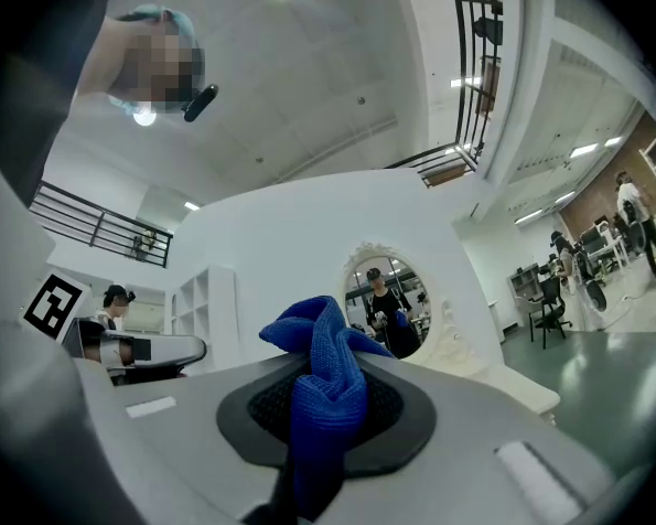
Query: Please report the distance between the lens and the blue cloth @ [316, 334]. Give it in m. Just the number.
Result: 0.09
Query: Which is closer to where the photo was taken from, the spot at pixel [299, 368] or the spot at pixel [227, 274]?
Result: spot at pixel [299, 368]
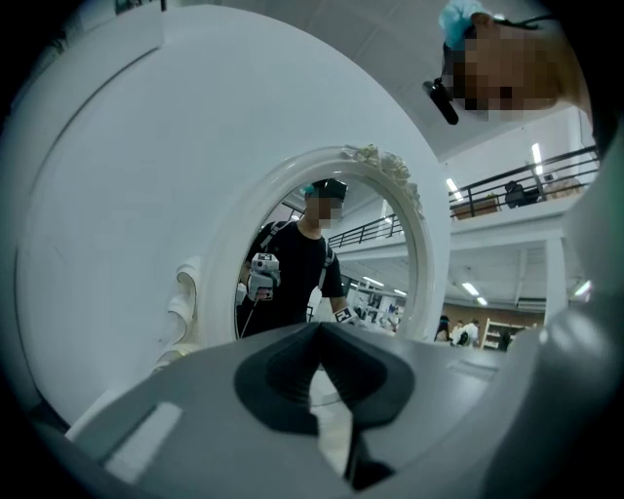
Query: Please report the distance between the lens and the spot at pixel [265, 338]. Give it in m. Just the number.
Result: 0.08
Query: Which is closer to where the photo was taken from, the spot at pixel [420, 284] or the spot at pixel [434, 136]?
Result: spot at pixel [420, 284]
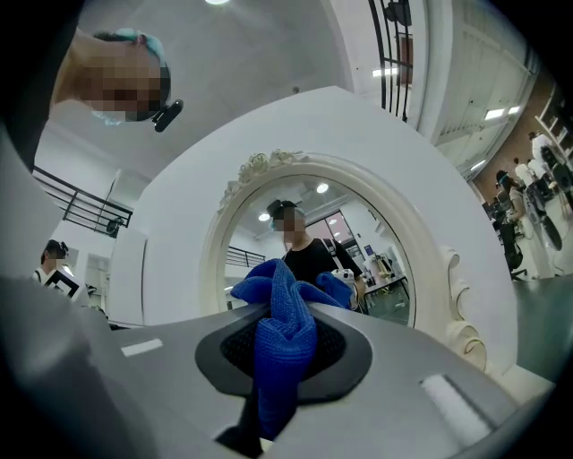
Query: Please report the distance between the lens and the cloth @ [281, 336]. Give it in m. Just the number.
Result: 0.06
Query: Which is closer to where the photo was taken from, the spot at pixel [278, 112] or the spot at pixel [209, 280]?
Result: spot at pixel [209, 280]
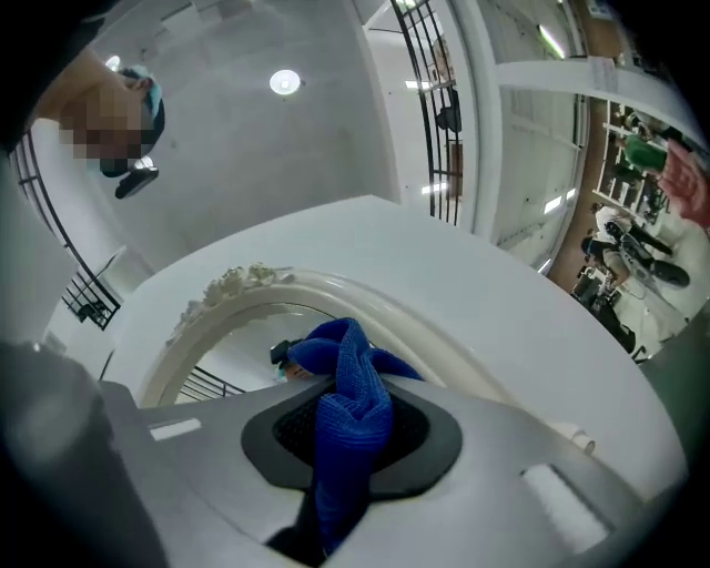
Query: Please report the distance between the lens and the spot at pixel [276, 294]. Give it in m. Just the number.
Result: 0.26
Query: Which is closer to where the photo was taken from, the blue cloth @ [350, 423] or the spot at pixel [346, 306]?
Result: blue cloth @ [350, 423]
